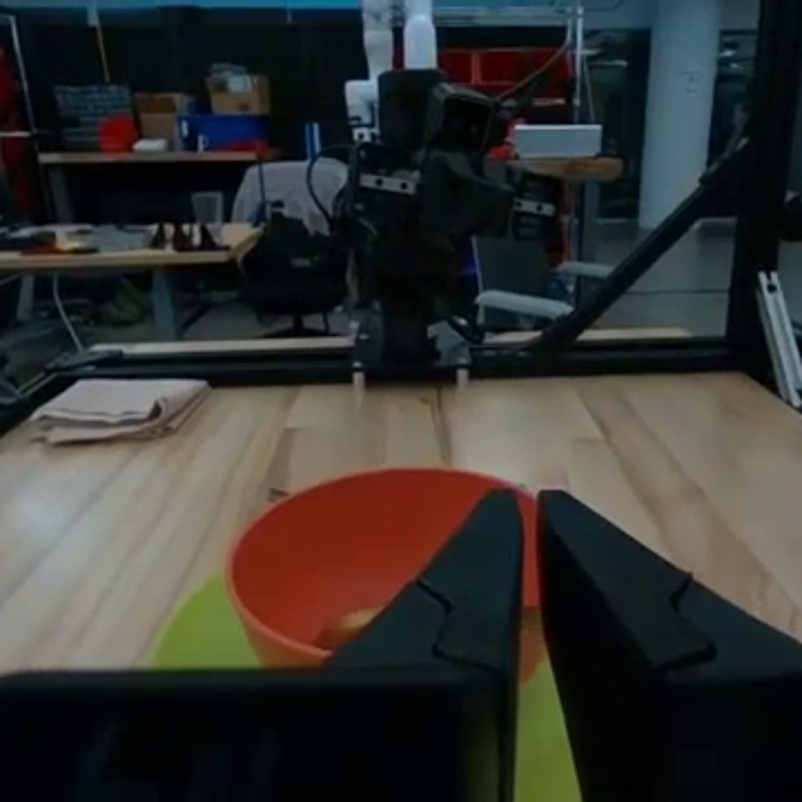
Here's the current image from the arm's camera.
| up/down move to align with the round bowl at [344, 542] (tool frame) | Down 14.2 cm. |
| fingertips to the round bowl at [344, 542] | 28.6 cm. |
